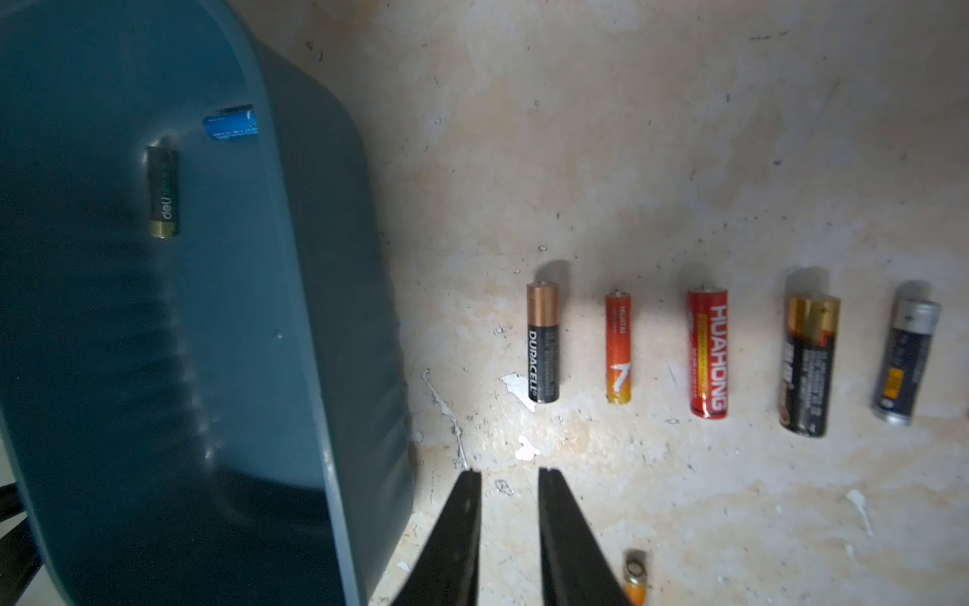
With respect to the fingers, the orange battery at [617, 299] is located on the right.
In gripper coordinates, the vertical delta from the gripper's pointing axis to the orange battery at [617, 299] is 2.6 centimetres up.
Right now, the blue battery at [233, 122] is 19.2 centimetres from the gripper tips.
To grasp the black-green battery at [163, 167], the jaws have to slide left.
The black battery at [812, 310] sits 12.1 centimetres from the gripper's fingertips.
Looking through the wrist camera, the vertical separation between the gripper's forward line and the black-green battery at [163, 167] is 6.6 centimetres up.
The approach-axis offset between the TCP and the black-green battery at [163, 167] is 12.2 centimetres.
The along-axis distance from the fingertips to the orange battery at [617, 299] works out to 6.1 centimetres.
